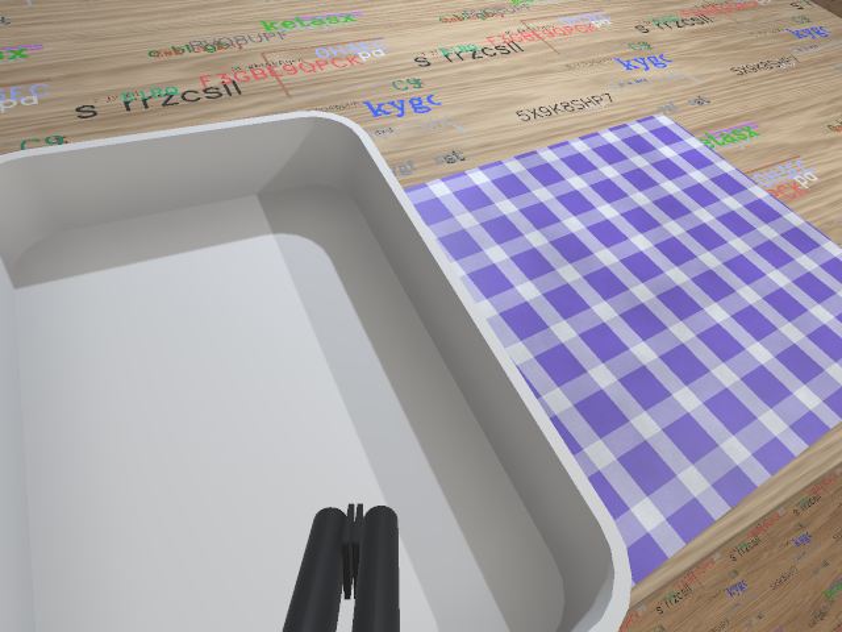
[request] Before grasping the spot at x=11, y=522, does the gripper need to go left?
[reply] Yes.
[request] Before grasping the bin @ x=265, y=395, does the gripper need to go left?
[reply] Yes.
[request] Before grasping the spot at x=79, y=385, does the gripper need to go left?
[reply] Yes.
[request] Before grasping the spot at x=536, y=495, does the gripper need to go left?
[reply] No.
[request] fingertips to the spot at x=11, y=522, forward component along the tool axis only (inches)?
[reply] Roughly 3.1 in.
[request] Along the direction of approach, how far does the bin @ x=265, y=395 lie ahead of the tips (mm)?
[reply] Approx. 142 mm.
